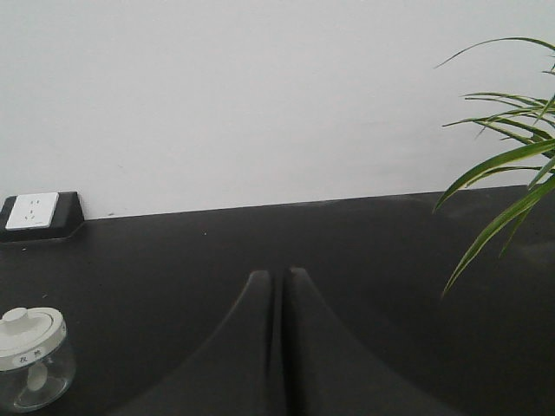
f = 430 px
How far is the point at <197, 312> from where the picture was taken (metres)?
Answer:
roughly 0.590 m
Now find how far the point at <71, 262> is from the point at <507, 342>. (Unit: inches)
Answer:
roughly 26.5 in
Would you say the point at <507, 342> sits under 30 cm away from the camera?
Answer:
no
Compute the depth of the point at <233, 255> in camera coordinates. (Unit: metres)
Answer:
roughly 0.739 m
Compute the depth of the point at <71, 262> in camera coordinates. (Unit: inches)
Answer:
roughly 29.5 in
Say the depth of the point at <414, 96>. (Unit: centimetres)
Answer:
roughly 89.1 cm
